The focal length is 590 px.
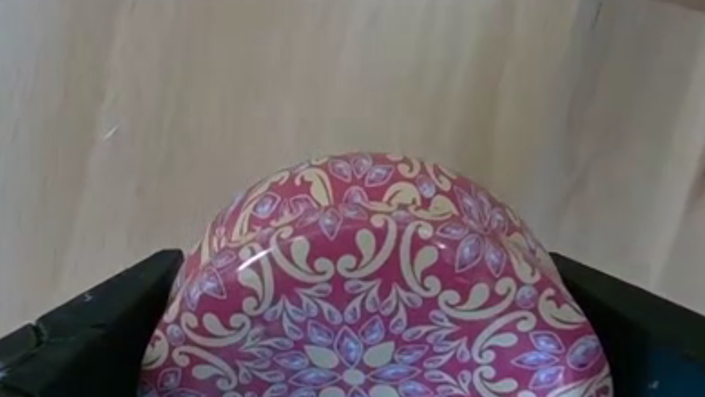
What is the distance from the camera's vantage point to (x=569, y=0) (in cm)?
16.2

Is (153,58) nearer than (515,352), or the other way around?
(515,352)

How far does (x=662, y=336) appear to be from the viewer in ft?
0.249

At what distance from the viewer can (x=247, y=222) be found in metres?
0.074

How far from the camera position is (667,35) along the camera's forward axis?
169 millimetres

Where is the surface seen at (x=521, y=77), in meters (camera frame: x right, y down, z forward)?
(0.046, -0.034, 0.165)

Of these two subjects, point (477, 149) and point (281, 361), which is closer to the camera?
point (281, 361)

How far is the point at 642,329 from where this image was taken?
0.258 ft

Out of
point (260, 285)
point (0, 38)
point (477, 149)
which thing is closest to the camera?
point (260, 285)

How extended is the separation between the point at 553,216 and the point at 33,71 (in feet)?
0.475

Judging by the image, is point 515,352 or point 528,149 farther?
point 528,149

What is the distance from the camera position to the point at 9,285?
0.143m

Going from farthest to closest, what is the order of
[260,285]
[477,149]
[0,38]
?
[477,149], [0,38], [260,285]

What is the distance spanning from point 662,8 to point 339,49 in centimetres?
9.4

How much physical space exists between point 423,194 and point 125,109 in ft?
0.290

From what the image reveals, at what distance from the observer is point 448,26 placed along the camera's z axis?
0.516 feet

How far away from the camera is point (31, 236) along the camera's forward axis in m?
0.141

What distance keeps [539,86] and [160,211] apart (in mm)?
107

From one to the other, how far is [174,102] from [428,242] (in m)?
0.087

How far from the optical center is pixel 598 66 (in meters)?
0.168

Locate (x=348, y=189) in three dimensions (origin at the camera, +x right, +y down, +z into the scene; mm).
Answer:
(-1, -1, 74)

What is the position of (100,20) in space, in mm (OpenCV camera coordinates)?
(-58, -41, 131)

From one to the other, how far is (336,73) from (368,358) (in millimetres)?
86
